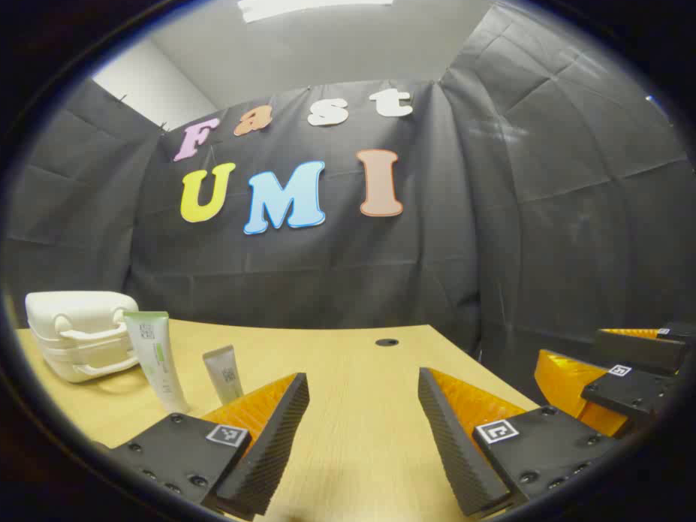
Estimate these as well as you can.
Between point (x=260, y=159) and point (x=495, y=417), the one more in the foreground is point (x=495, y=417).
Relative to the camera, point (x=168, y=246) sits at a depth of 81 centimetres.
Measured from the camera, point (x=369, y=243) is 75 centimetres away.
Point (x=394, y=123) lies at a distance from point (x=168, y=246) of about 109 centimetres.
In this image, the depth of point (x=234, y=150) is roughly 84 centimetres.
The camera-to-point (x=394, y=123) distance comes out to 80 centimetres.
